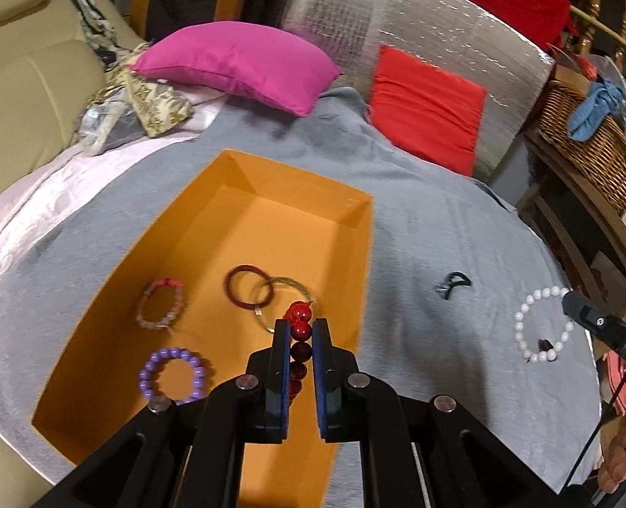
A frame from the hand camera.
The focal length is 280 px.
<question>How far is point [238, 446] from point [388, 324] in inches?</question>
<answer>around 10.5 inches</answer>
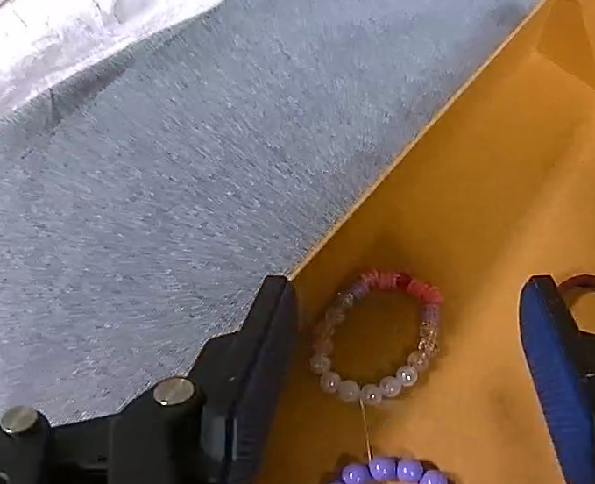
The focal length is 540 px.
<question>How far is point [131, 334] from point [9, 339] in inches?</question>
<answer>around 2.3 inches</answer>
